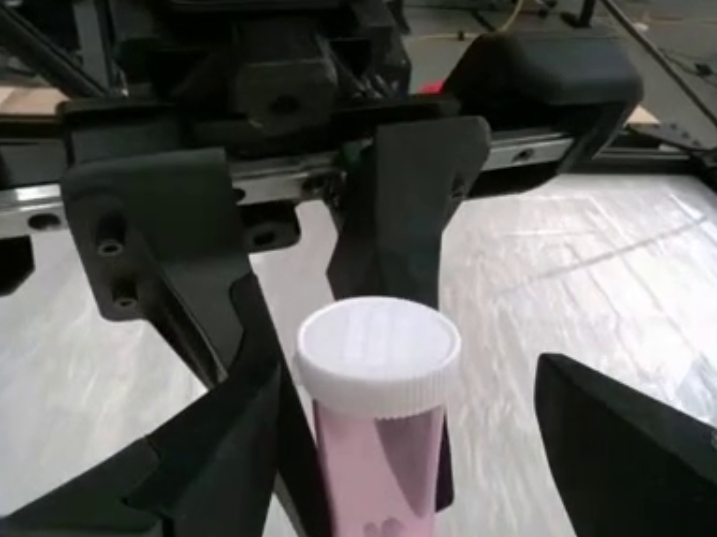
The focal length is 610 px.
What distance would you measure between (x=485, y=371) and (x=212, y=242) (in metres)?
0.257

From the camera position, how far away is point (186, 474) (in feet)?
0.215

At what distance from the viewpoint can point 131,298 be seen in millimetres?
138

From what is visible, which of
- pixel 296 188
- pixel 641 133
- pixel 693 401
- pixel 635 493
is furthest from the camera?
pixel 641 133

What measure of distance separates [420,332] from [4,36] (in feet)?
1.528

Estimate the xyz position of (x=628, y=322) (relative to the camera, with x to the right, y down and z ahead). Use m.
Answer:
(0.173, 0.035, 0.389)

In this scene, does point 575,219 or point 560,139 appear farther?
point 575,219

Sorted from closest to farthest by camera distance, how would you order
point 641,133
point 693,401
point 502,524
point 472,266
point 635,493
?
point 635,493, point 502,524, point 693,401, point 472,266, point 641,133

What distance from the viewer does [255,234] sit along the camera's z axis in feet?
0.521

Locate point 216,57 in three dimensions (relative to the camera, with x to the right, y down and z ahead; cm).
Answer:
(-3.0, -4.4, 12.9)

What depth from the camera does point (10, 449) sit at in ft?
0.923

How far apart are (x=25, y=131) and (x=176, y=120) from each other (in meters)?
0.474

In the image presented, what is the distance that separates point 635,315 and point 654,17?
4115mm

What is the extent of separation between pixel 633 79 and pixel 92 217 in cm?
12.7

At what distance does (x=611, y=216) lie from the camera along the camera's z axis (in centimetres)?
50.0

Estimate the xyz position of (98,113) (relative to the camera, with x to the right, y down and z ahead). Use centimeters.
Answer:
(-5.2, -3.1, 12.2)

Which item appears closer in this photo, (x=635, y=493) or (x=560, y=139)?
(x=635, y=493)

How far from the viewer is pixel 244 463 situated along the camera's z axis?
0.268ft

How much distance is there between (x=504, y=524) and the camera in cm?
26.7

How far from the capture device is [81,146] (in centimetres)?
11.6

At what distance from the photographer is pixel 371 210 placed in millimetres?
130

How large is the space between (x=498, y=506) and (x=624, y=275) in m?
0.226

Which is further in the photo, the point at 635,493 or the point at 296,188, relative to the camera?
the point at 296,188
